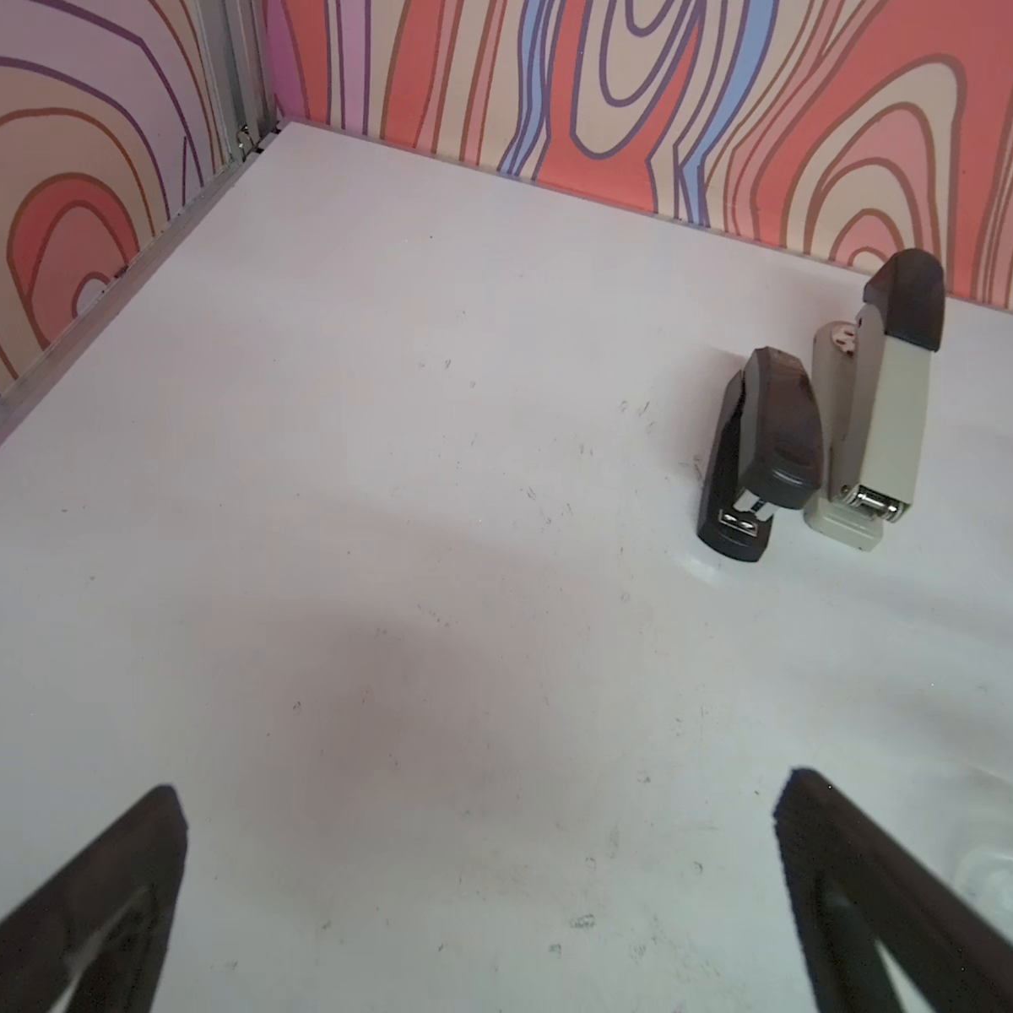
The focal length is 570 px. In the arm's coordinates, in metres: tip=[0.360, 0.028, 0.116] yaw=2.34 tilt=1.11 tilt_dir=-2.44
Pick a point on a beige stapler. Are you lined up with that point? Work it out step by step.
Beige stapler: pixel (874, 356)
Where the gripper would land if lowered straight down: (412, 877)
Error right in the picture: about 0.211 m
Error up in the picture: about 0.199 m
Picture right, in the arm's axes = (cos(yaw), sin(yaw)) = (cos(2.34), sin(2.34)) = (-0.696, 0.718)
Picture up, in the arm's axes = (-sin(yaw), cos(yaw)) = (-0.718, -0.696)
Move = error right * picture right + error up * picture up = 0.211 * (-0.696, 0.718) + 0.199 * (-0.718, -0.696) = (-0.290, 0.013) m
New position = tip + move = (0.360, 0.028) + (-0.290, 0.013) = (0.070, 0.041) m
Length of the move = sqrt((-0.290)^2 + 0.013^2) = 0.290 m
Lined up (within 0.02 m)? 0.290 >= 0.02, so no
